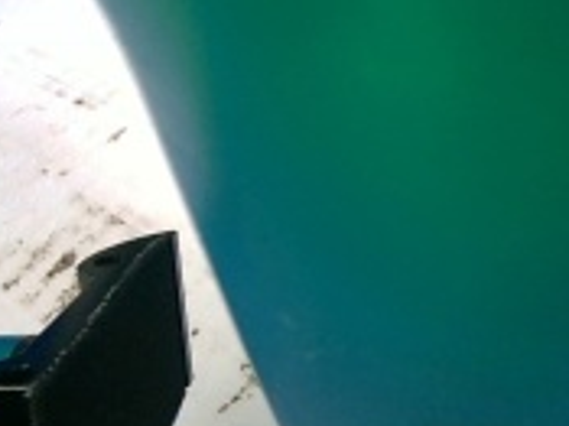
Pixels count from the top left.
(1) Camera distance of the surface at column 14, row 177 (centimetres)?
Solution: 26.3 cm.
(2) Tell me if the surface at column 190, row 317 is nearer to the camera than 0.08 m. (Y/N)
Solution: N.
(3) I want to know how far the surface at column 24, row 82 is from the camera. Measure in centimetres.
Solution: 30.7 cm.
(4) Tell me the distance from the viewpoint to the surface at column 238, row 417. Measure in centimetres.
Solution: 17.5 cm.
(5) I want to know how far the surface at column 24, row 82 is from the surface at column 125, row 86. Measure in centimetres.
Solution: 4.8 cm.
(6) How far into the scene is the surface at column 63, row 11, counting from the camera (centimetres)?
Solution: 34.5 cm.
